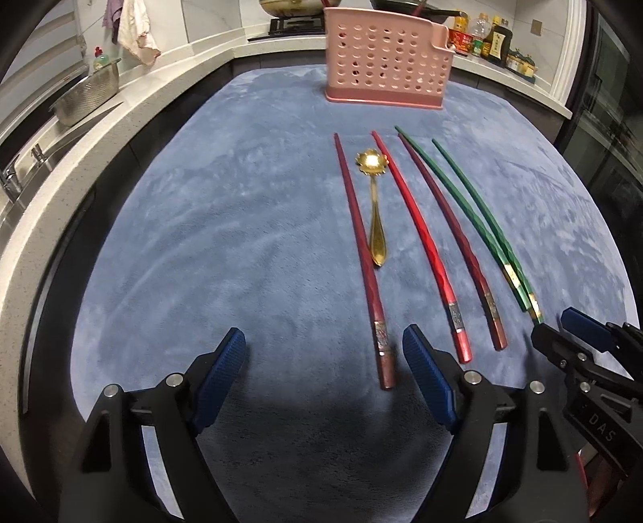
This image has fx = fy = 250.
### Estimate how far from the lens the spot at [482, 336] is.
About 132 millimetres.

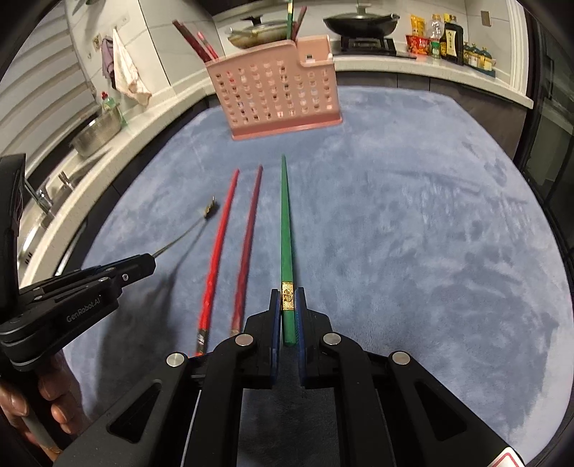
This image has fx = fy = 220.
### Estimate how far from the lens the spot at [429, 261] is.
About 154 millimetres.

